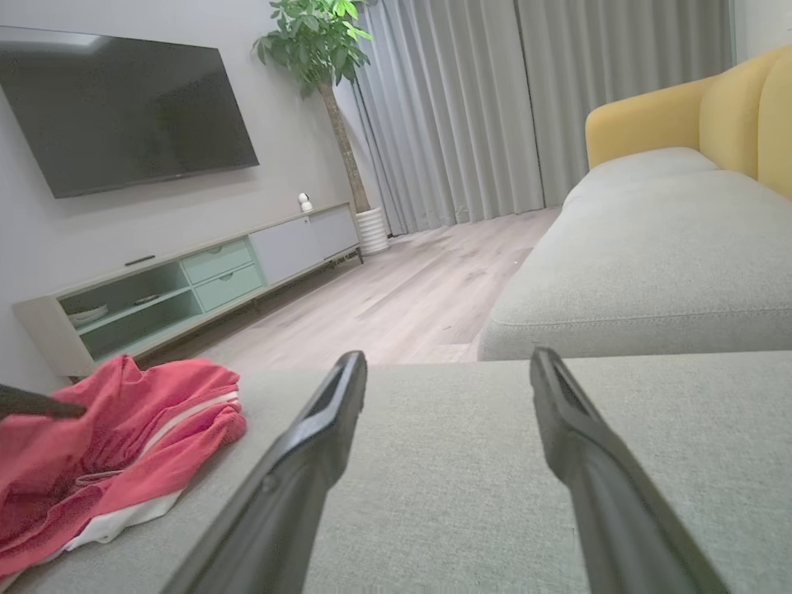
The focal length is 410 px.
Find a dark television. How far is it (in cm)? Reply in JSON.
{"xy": [121, 101], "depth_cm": 198.8}
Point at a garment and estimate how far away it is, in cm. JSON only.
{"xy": [88, 475], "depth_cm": 34.0}
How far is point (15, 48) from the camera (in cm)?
160.4
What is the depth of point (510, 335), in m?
0.62
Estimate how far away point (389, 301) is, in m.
2.09
